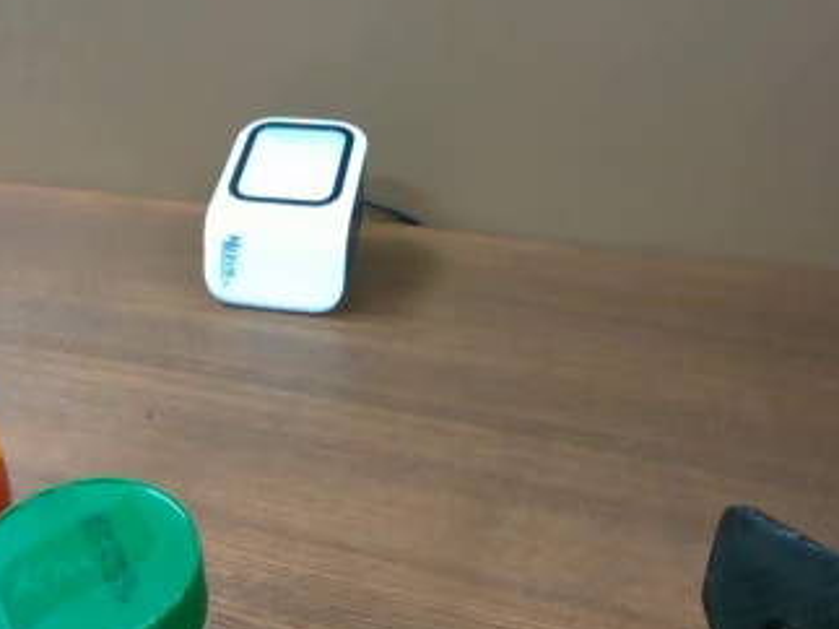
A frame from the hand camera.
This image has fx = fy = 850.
### Dragging the white scanner to the left in the image: away from the centre or toward the centre? Answer in JSON.
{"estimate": "away from the centre"}

### If you covered the right half of this photo with your hand, would most of the white scanner still be visible? Answer in JSON.
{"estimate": "yes"}

